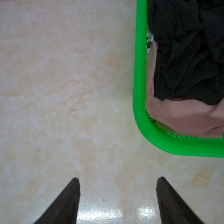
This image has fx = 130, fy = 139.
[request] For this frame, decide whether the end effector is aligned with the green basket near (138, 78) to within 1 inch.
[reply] no
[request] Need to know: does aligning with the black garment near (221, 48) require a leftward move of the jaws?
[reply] no
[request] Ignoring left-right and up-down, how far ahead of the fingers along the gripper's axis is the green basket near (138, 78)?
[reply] 4.6 inches
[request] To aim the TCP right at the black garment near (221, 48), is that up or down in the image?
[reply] up
